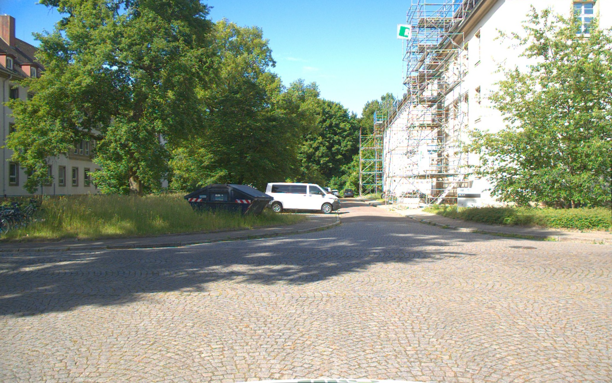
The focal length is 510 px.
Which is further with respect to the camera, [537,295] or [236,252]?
[236,252]

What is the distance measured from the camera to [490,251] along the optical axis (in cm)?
1255

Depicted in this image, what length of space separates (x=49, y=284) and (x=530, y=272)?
837 cm

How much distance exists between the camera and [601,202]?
2329 cm

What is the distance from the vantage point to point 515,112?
27914 mm

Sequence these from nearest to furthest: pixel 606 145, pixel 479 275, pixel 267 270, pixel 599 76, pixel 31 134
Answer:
pixel 479 275, pixel 267 270, pixel 606 145, pixel 599 76, pixel 31 134

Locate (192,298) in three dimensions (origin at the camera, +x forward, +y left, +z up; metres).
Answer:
(7.18, 1.65, -1.47)

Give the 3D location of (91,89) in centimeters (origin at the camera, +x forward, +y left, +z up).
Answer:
(3698, 1582, 677)

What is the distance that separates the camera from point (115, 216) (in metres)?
19.0

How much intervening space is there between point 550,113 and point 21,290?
22.1m

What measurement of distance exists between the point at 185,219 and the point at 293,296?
13035 mm

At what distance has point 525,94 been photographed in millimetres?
24864

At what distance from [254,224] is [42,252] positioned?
840 centimetres

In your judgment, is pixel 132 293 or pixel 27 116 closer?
pixel 132 293

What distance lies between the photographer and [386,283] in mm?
8327

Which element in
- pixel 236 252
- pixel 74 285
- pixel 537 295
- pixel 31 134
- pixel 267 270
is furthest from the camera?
pixel 31 134

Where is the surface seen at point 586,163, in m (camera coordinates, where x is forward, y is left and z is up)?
(22.35, -11.97, 1.03)

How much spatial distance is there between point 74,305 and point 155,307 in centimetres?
115

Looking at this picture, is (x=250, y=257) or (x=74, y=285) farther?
(x=250, y=257)

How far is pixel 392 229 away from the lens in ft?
65.1

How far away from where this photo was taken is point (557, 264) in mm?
10265

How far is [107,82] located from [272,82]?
29321mm

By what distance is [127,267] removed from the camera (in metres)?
10.1
